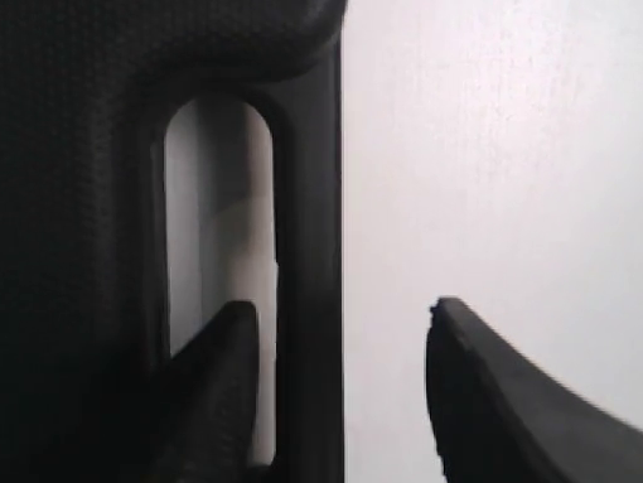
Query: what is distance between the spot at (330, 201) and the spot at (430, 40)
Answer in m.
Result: 0.065 meters
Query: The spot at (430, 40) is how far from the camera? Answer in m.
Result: 0.163 meters
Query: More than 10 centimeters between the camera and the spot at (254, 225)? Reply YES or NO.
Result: YES
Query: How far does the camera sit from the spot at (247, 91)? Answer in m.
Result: 0.119 meters
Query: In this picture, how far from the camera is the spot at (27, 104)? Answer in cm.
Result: 9.7 centimeters
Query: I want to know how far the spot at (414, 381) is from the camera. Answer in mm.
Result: 179 millimeters
